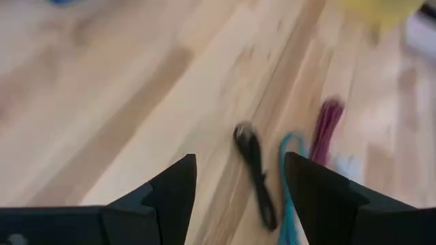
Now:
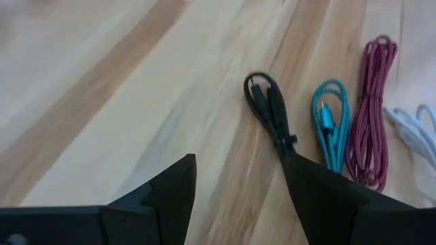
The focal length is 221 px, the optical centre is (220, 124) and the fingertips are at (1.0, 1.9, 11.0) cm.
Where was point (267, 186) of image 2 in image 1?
[244, 208]
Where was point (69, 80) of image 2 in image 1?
[105, 117]
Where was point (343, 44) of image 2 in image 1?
[308, 99]
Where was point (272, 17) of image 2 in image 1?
[257, 75]
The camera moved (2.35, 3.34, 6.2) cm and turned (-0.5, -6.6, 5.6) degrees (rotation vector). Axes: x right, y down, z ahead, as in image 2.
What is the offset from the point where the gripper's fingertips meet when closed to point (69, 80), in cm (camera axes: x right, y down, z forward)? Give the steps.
Same point in image 1: (105, 117)
Lens distortion: small
With the camera's turn undone = (105, 117) rotated by (0.5, 6.6, -5.6) degrees = (135, 125)
Parallax in x = 135 − 69 = 66 px
Pixels from centre = 135 − 220 = -85 px
Depth = (focal length × move right − pixels from centre × move ahead) / parallax = (221 × 2.35 − (-85) × 6.2) / 66 = (519.35 − (-527)) / 66 = 1046.35 / 66 = 15.9 cm
Right of the camera = (x − centre x) × depth / focal length = (69 − 220) × 15.9 / 221 = -10.9 cm
Down from the camera = (y − centre y) × depth / focal length = (80 − 124) × 15.9 / 221 = -3.2 cm
Offset = (right, down, depth) − fingertips = (-10.9, -3.2, 15.9) − (1.0, 1.9, 11.0) = (-11.9, -5.1, 4.9) cm
Between the fingers? no
